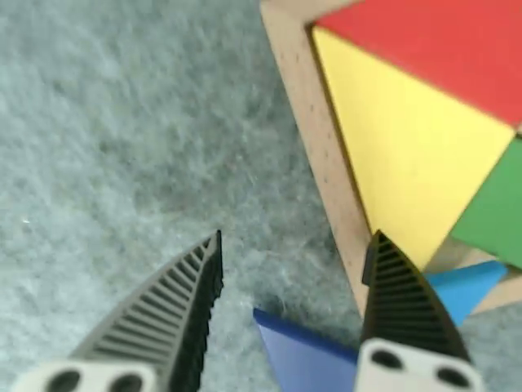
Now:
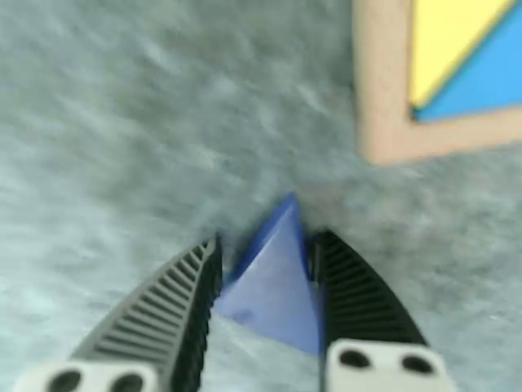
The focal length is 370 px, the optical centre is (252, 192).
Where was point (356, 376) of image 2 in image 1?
on the gripper
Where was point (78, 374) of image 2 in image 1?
on the gripper
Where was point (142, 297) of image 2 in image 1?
on the gripper
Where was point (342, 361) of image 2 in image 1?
on the gripper
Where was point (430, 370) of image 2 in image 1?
on the gripper
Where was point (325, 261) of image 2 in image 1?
on the gripper
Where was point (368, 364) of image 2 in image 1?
on the gripper
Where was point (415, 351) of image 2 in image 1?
on the gripper
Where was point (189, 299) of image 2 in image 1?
on the gripper
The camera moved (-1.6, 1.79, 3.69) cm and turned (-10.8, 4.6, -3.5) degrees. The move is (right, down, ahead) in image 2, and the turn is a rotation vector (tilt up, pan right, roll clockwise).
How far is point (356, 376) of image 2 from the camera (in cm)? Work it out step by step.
Same point in image 1: it moves with the camera, so can't triangulate
Depth: about 6.9 cm
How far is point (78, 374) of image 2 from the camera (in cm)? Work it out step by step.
Same point in image 1: it moves with the camera, so can't triangulate
Depth: about 7.1 cm
